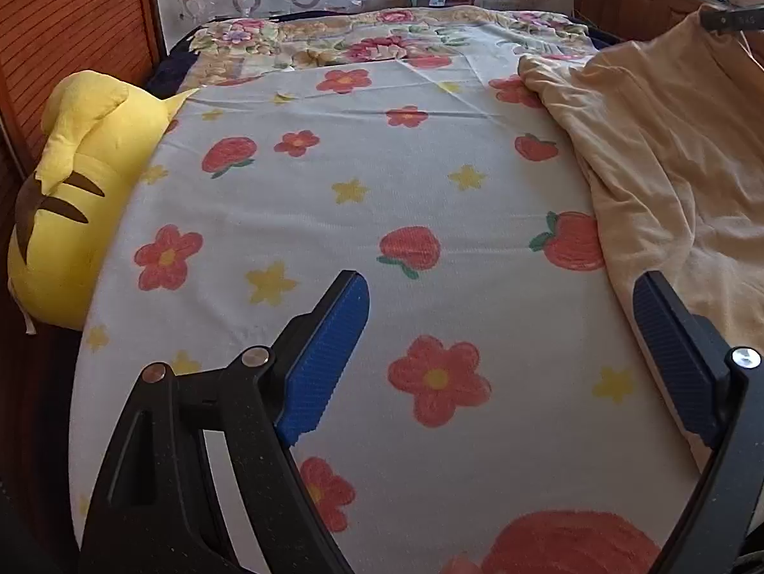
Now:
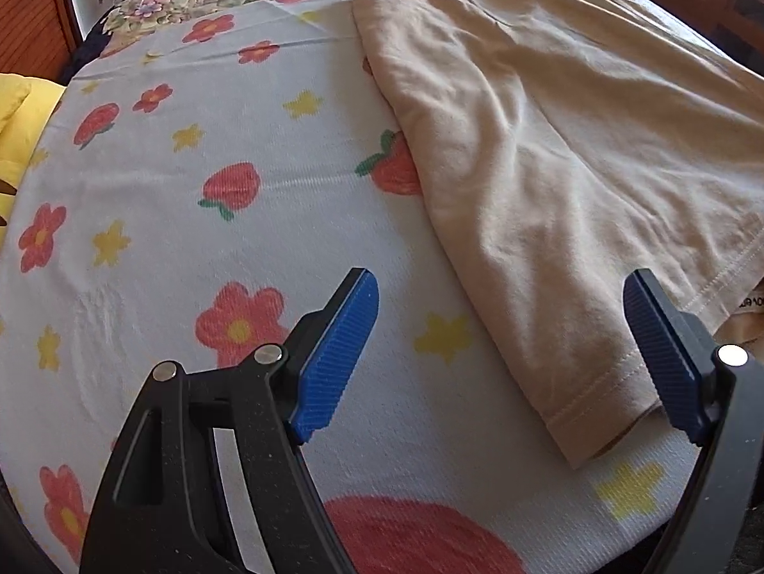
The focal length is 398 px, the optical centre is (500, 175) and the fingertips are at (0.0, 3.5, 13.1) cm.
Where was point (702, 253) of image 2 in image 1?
out of view
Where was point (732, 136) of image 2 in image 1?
out of view
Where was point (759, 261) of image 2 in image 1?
out of view
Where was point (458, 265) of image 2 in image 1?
[636, 330]
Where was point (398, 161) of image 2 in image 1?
[563, 241]
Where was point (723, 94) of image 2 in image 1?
out of view
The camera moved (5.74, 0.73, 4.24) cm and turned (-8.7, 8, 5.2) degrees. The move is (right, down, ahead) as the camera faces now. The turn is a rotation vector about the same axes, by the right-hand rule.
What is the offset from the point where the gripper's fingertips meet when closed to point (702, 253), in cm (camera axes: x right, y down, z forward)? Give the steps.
In image 1: out of view, so can't triangulate
Estimated depth ≈ 15.0 cm
Right of the camera ≈ 8.5 cm
Down from the camera ≈ 3.3 cm
From the fingertips = (right, down, depth) - fingertips = (8.5, 3.3, 15.0) - (0.0, 3.5, 13.1) = (8.5, -0.2, 1.9) cm
Between the fingers? no
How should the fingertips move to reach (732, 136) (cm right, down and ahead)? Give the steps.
In image 1: out of view, so can't triangulate
Estimated depth ≈ 20.1 cm
Right of the camera ≈ 13.4 cm
Down from the camera ≈ -2.3 cm
From the fingertips = (right, down, depth) - fingertips = (13.4, -2.3, 20.1) - (0.0, 3.5, 13.1) = (13.4, -5.8, 7.0) cm
Between the fingers? no
